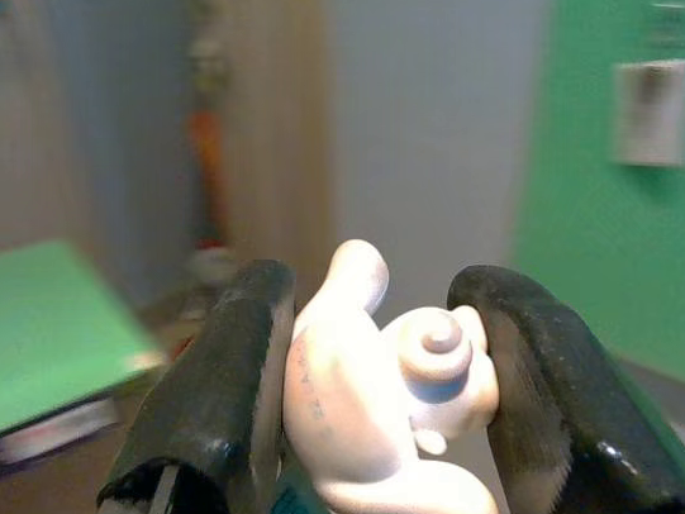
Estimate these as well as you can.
Q: Depth of the white figurine keychain near [381, 409] from the viewer?
A: about 69 mm
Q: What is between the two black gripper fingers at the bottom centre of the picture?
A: It is a small, smooth, pale figurine with rounded parts.
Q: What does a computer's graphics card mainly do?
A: It produces the images that are shown on the screen.
Q: Next: the point at [437, 493] or the point at [597, 153], which is closer to the camera?
A: the point at [437, 493]
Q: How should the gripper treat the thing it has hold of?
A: Hold it firmly enough that it doesn't slip, but don't squeeze hard, as its small raised parts could get damaged.
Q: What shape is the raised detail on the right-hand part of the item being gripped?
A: It is a rounded spiral, like a snail shell or a swirl.
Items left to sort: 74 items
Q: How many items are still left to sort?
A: There are 74 items left to sort.
Q: Give the depth of the point at [390, 495] relative to the camera.
A: about 68 mm
